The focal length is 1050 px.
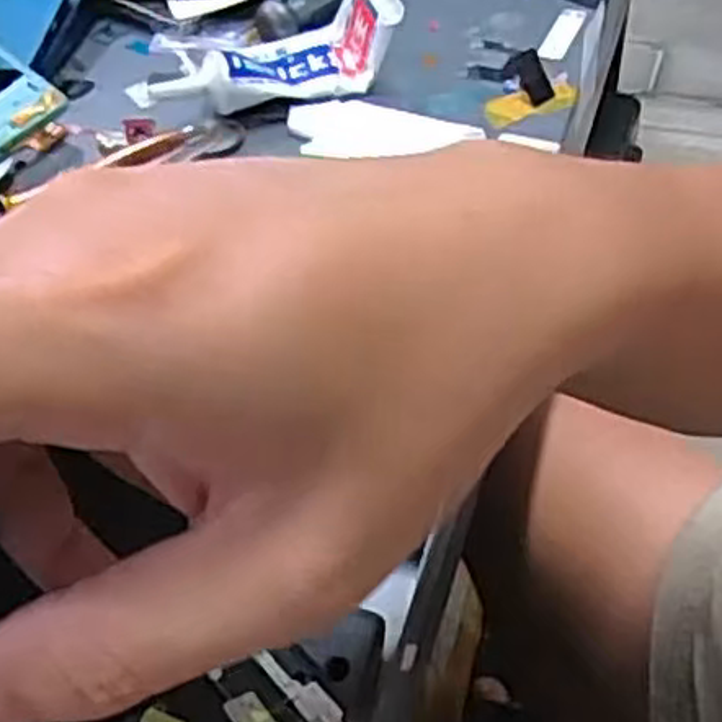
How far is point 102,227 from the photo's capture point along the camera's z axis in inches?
6.39

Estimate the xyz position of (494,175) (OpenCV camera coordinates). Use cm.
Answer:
(2.6, -3.7, 20.6)

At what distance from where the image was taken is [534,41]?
51.9 centimetres

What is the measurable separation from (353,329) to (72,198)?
0.050m

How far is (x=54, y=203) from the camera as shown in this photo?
16.6 cm

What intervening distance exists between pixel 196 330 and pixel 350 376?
26 mm

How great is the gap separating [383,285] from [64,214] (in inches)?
2.04

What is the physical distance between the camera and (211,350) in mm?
154

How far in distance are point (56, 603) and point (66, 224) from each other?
2.53 inches

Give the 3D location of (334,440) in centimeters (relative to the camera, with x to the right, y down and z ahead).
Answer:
(-0.4, 1.3, 16.7)

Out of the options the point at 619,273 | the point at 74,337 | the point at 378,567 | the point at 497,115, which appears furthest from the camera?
the point at 497,115

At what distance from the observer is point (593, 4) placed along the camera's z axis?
536 millimetres

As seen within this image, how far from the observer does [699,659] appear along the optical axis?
0.551 metres

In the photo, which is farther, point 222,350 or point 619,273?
point 619,273

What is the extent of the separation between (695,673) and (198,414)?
1.546 feet

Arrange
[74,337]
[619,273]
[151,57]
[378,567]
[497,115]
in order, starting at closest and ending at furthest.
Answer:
[74,337]
[378,567]
[619,273]
[497,115]
[151,57]

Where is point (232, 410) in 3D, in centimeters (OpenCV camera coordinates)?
(-1.9, 0.7, 15.7)

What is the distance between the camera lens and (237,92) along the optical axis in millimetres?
469

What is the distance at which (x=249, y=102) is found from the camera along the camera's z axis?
0.474 m

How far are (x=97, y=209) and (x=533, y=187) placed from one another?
9.1 centimetres

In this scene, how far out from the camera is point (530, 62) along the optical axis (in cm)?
47.4

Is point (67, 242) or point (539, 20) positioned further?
point (539, 20)

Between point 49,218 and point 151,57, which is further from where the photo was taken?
point 151,57
